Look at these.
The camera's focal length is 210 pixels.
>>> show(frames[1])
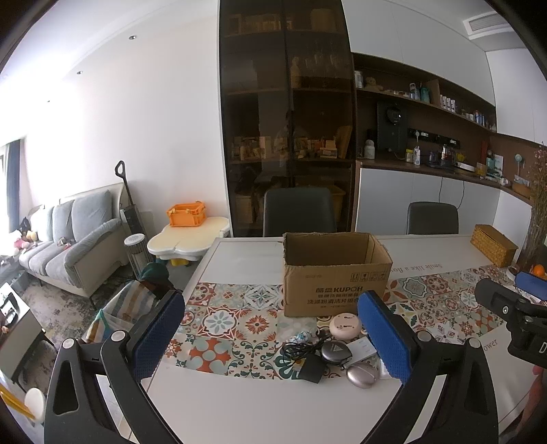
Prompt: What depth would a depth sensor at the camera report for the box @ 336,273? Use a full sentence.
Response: The box @ 336,273 appears at a camera distance of 0.399 metres.

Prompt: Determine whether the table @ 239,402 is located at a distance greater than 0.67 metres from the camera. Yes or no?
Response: No.

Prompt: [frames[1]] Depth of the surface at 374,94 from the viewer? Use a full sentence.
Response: The surface at 374,94 is at a depth of 1.150 metres.

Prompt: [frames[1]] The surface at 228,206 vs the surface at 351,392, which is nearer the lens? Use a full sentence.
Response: The surface at 228,206 and the surface at 351,392 differ in depth, and the closer of them is the surface at 351,392.

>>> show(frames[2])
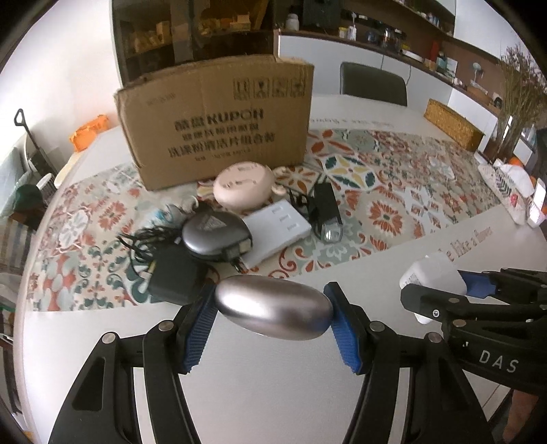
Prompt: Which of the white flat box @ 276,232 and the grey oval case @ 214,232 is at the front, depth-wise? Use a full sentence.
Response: Of the white flat box @ 276,232 and the grey oval case @ 214,232, the camera is closer to the grey oval case.

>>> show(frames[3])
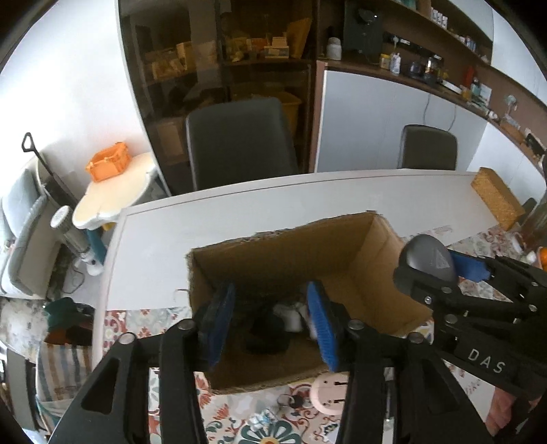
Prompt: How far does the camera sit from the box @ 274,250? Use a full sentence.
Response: The range from the camera to the box @ 274,250 is 0.240 metres.

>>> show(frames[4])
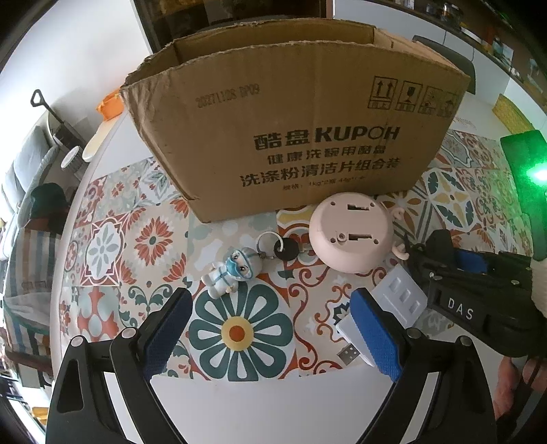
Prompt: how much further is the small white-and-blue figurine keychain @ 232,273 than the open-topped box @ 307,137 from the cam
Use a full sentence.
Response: The distance from the camera to the small white-and-blue figurine keychain @ 232,273 exceeds that to the open-topped box @ 307,137 by 0.038 metres.

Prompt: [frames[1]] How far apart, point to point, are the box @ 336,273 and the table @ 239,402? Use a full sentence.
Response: A string stretched from the box @ 336,273 to the table @ 239,402 would measure 0.313 metres.

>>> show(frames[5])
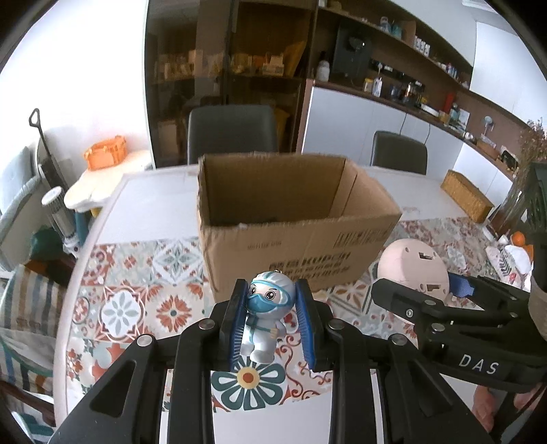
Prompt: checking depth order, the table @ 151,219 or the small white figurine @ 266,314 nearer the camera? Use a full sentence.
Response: Looking at the table @ 151,219 and the small white figurine @ 266,314, what sits nearer the lens is the small white figurine.

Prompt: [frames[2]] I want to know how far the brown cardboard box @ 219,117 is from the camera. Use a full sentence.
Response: Along the camera's viewing axis, the brown cardboard box @ 219,117 is 0.207 metres out.

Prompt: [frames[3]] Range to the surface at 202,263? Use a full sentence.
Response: The camera sees the surface at 202,263 at a depth of 0.226 metres.

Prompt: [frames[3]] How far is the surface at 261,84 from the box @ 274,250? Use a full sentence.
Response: The actual distance between the surface at 261,84 and the box @ 274,250 is close to 0.979 metres.

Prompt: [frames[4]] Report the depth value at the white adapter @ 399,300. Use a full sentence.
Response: From the look of it, the white adapter @ 399,300 is 0.139 metres from the camera.

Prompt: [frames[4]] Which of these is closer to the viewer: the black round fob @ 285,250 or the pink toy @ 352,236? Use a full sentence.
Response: Between the black round fob @ 285,250 and the pink toy @ 352,236, the one that comes first in depth is the pink toy.

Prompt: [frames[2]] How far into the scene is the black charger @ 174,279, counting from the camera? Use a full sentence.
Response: The black charger @ 174,279 lies at roughly 0.159 metres from the camera.

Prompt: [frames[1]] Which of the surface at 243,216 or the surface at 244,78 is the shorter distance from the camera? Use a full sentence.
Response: Of the surface at 243,216 and the surface at 244,78, the shallower in depth is the surface at 244,78.

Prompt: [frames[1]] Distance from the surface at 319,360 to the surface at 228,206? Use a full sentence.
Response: distance from the surface at 228,206 to the surface at 319,360 is roughly 1.217 metres

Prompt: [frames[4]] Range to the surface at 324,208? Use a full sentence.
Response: Measured from the camera, the surface at 324,208 is 0.166 metres away.

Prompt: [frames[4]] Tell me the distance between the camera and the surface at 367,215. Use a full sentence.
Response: The picture puts the surface at 367,215 at a depth of 0.155 metres.

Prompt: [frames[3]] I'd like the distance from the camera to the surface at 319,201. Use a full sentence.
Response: The depth of the surface at 319,201 is 0.473 metres.

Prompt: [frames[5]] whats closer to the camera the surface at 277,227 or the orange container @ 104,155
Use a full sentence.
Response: Between the orange container @ 104,155 and the surface at 277,227, the nearer to the camera turns out to be the surface at 277,227.

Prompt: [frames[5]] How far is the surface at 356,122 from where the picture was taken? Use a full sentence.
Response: From where the picture was taken, the surface at 356,122 is about 0.991 metres away.

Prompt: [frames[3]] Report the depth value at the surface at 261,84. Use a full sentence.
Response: The camera is separated from the surface at 261,84 by 0.858 metres.

